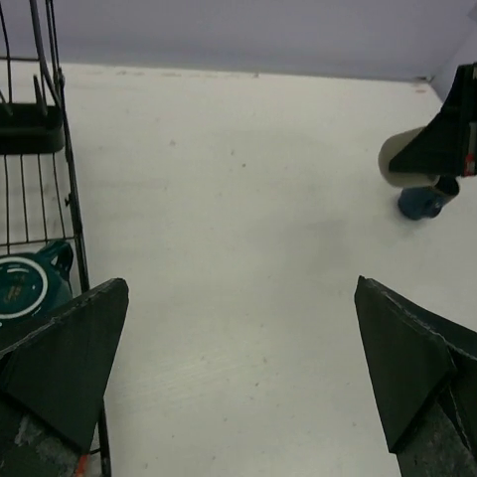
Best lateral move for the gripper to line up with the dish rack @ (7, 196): left.
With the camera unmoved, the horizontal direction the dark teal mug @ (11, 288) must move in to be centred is right.
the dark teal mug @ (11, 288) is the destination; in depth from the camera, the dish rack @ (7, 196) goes closer
